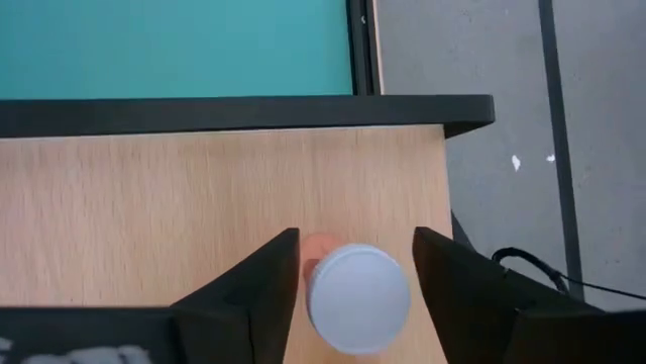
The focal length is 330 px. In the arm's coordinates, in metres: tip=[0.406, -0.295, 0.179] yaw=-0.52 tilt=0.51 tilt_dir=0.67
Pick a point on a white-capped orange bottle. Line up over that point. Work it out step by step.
White-capped orange bottle: at (359, 297)
Where the gripper would land: (355, 238)
Error right in the image ≈ -0.007 m
Error up in the image ≈ -0.013 m
Image right, in the arm's axes = (cos(yaw), sin(yaw)) = (cos(-0.52), sin(-0.52)) = (0.868, -0.497)
Image up, in the arm's axes = (-sin(yaw), cos(yaw)) = (0.497, 0.868)
Move = error right * image right + error up * image up = -0.007 * (0.868, -0.497) + (-0.013) * (0.497, 0.868) = (-0.013, -0.008) m
New position = tip + move = (0.406, -0.295) + (-0.013, -0.008) = (0.393, -0.303) m
Distance to move = sqrt((-0.013)^2 + (-0.008)^2) = 0.015 m
Lined up already (within 0.02 m)? 0.015 < 0.02, so yes
